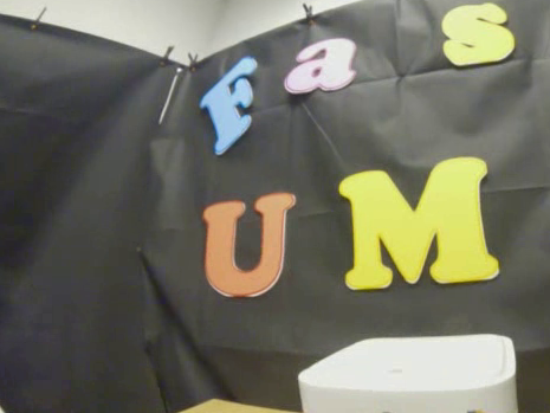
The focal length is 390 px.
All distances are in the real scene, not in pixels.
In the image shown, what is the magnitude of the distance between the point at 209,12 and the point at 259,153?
4.120 feet

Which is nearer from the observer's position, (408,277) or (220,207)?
(408,277)

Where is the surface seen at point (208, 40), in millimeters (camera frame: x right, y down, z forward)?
(-425, -926, 1745)

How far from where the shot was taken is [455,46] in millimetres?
841

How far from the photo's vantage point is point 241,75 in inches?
49.15

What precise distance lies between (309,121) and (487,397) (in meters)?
0.936

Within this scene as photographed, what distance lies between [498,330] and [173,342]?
96.9 centimetres

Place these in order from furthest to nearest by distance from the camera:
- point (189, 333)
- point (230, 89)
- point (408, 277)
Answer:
point (230, 89) > point (189, 333) > point (408, 277)

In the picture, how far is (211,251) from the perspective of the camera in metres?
1.108

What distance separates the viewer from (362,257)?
2.780 ft

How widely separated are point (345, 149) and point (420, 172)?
218 millimetres

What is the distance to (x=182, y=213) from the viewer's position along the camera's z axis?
1.193 m

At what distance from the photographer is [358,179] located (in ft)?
2.939

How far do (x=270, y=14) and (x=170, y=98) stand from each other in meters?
0.575

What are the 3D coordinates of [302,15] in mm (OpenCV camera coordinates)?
(19, -812, 1284)

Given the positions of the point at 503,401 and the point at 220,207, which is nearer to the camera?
the point at 503,401

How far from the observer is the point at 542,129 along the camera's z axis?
66.1 centimetres

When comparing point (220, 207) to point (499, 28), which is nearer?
point (499, 28)

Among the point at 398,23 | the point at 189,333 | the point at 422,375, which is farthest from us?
the point at 189,333

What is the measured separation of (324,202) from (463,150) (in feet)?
1.202

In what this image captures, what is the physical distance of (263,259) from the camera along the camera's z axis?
3.276ft

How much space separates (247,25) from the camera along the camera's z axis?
1572mm

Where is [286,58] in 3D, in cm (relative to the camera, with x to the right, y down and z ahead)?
(-0.5, -54.5, 117.5)
